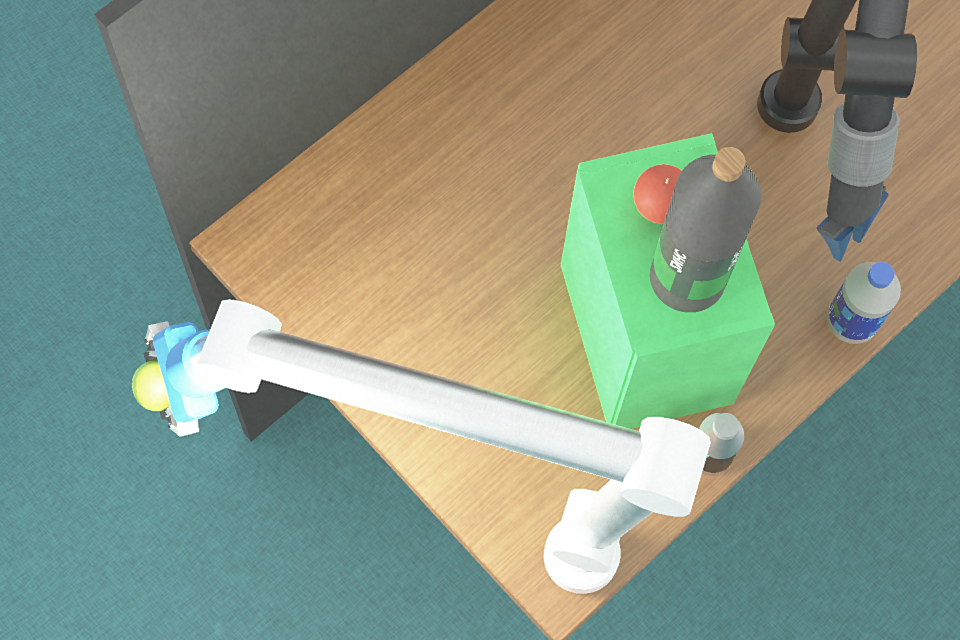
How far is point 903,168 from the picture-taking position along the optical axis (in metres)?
2.434

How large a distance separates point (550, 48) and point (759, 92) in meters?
0.293

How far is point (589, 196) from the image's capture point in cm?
207.9

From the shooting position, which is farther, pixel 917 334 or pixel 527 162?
pixel 917 334

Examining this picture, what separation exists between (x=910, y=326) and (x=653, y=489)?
173.8 cm

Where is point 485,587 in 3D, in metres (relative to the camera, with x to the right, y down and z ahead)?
(0.010, 0.471, 3.163)

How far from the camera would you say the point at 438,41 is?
2473 mm

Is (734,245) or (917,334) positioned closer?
(734,245)

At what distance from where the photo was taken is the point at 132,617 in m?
3.131

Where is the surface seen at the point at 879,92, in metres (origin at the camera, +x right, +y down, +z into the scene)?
(0.398, -0.227, 1.791)

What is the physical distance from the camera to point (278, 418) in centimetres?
325.7

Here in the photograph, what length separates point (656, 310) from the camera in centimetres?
203.3

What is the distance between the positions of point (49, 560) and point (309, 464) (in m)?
0.484

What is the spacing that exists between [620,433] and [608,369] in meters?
0.419

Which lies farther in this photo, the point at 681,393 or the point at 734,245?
the point at 681,393

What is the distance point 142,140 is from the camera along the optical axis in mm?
2084

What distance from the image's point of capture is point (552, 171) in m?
2.421

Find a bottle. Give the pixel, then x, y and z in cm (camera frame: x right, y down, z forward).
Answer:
[704, 230], at (22.7, -9.0, 181.5)
